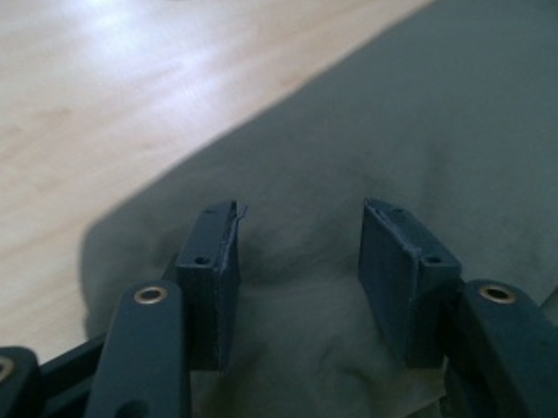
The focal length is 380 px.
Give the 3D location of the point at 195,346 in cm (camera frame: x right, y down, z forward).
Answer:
(-1.7, 2.7, 7.5)

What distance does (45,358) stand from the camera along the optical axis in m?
0.12

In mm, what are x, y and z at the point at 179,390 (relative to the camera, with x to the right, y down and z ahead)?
(-13, 23, 47)

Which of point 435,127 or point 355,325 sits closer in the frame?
point 355,325

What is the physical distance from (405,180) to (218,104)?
107 mm

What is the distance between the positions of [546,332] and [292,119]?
6.22 inches

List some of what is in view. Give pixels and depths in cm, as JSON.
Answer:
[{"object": "cloth", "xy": [419, 131], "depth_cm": 19.0}]

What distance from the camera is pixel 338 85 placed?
218 mm

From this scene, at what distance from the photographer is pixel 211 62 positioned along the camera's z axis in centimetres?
23.5

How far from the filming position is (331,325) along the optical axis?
0.11 metres

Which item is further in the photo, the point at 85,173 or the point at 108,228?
the point at 85,173

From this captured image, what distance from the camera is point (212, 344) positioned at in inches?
2.93

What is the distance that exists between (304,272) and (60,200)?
0.359 feet

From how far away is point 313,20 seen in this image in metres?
0.28

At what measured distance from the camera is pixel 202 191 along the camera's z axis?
16.7 cm

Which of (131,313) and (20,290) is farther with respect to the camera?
(20,290)

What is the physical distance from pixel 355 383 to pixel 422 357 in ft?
0.08

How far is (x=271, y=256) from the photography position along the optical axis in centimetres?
13.9
